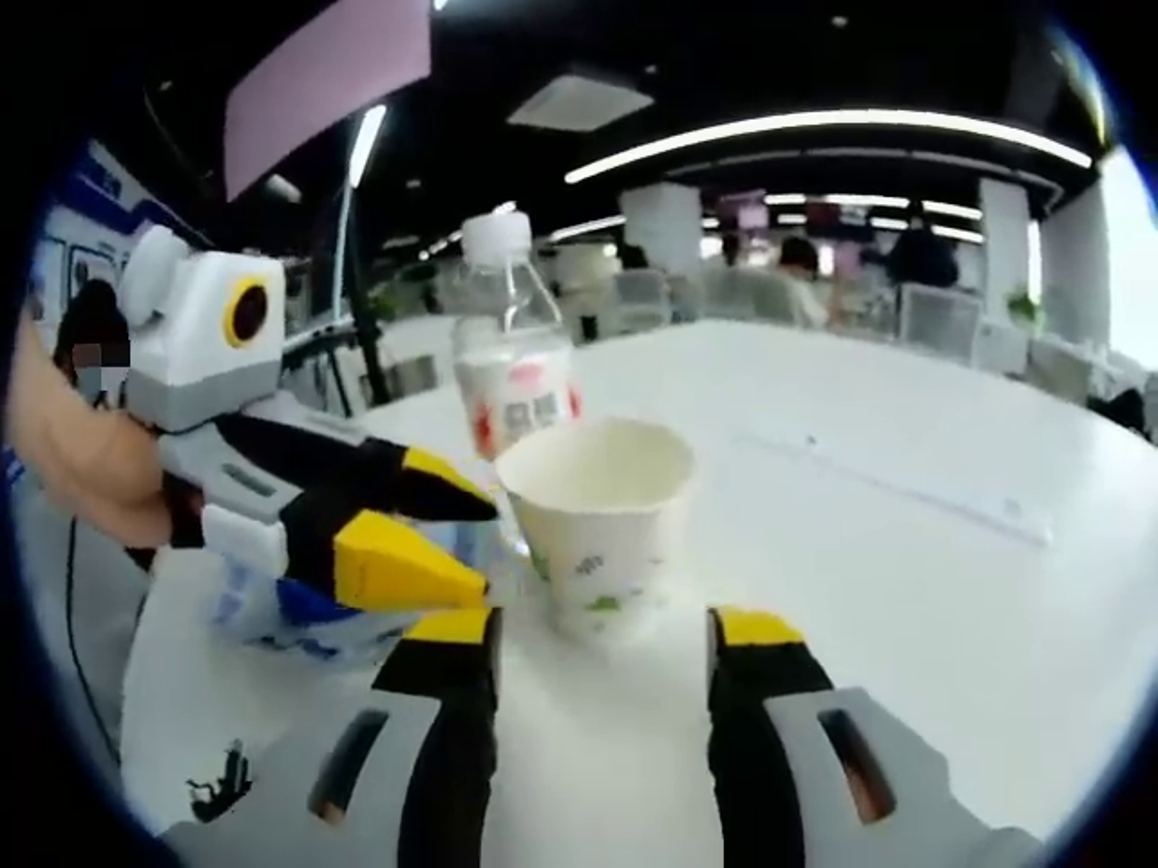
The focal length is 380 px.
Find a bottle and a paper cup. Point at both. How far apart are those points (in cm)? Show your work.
Bottle: pixel (512, 339), depth ~ 15.7 cm
Paper cup: pixel (612, 574), depth ~ 12.2 cm
Offset across the image ~ 9.7 cm
Depth offset = 15.7 - 12.2 = 3.5 cm
Total distance = sqrt(offset across the image**2 + depth offset**2) = sqrt(9.7**2 + 3.5**2) = 10.3 cm
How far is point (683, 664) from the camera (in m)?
0.135
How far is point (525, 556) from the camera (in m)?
0.208
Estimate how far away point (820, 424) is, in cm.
32.6
